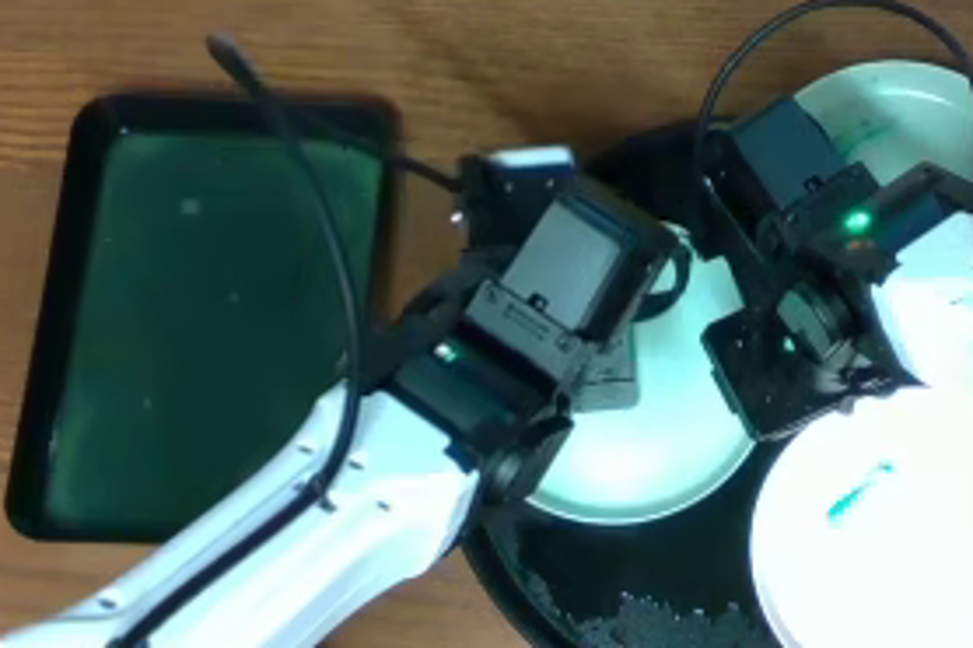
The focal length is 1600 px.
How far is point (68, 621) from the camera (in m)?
0.469
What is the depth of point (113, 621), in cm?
47.4
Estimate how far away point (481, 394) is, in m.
0.604
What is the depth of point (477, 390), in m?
0.605
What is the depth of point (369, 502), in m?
0.546
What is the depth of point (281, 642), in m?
0.509
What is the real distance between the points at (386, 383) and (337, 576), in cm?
8.8
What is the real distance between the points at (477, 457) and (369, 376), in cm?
5.1
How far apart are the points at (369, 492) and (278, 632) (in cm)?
6.3
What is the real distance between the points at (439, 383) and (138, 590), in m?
0.149
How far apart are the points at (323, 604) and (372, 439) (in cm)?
6.5
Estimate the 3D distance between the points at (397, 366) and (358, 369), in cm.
1.6
